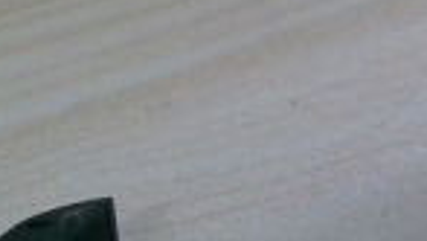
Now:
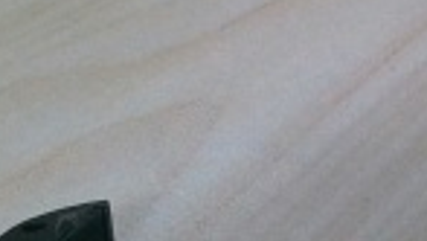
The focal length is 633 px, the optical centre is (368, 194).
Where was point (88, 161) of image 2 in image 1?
out of view
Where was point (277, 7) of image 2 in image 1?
out of view
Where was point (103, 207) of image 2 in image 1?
on the gripper
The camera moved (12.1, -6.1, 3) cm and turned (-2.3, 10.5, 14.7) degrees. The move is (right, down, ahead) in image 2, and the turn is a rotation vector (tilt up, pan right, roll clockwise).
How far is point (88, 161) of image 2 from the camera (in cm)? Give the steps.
Match in image 1: out of view, so can't triangulate
Estimated depth ≈ 11.1 cm
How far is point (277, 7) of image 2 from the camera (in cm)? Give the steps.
Match in image 1: out of view, so can't triangulate
Estimated depth ≈ 12.6 cm
